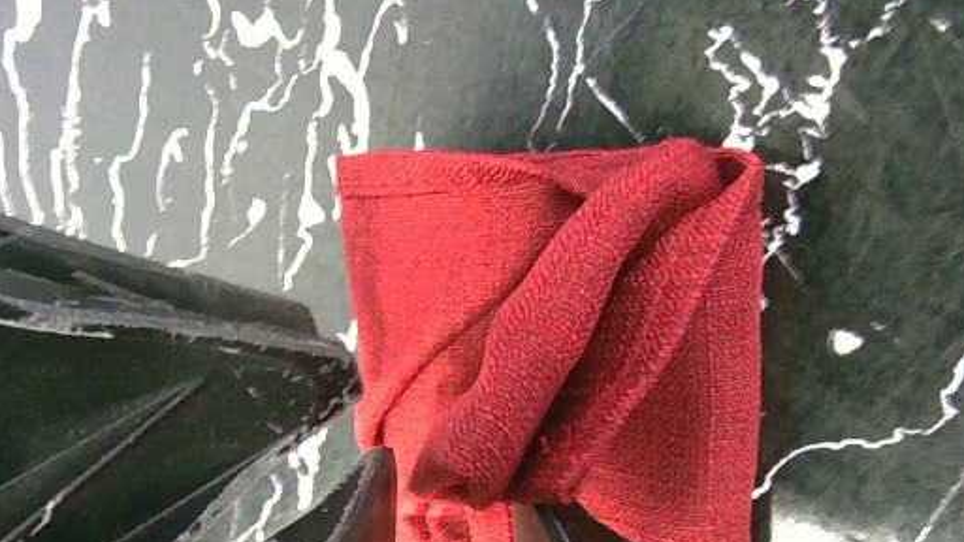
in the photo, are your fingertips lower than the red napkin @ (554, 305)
yes
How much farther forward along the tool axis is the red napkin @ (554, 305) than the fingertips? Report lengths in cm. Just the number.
0.6
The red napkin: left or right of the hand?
right
